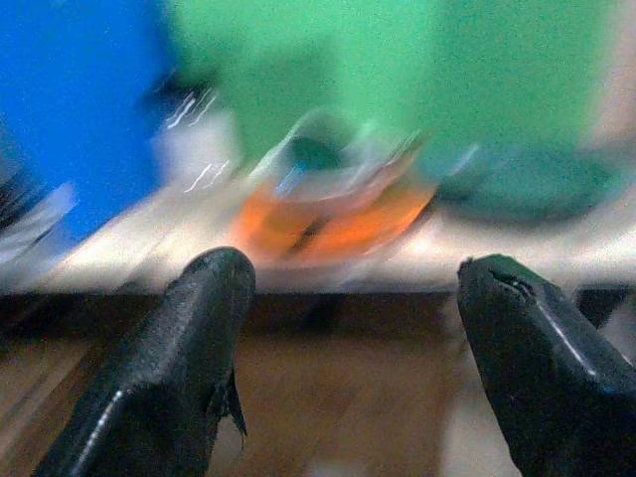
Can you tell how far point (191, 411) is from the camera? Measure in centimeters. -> Approx. 7 cm
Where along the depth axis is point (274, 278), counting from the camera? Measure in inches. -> Approx. 15 in
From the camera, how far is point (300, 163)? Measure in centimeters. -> Approx. 42 cm
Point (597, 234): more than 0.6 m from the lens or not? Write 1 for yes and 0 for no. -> 0
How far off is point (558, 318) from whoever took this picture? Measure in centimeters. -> Approx. 7 cm
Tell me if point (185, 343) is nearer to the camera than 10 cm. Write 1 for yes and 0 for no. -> 1
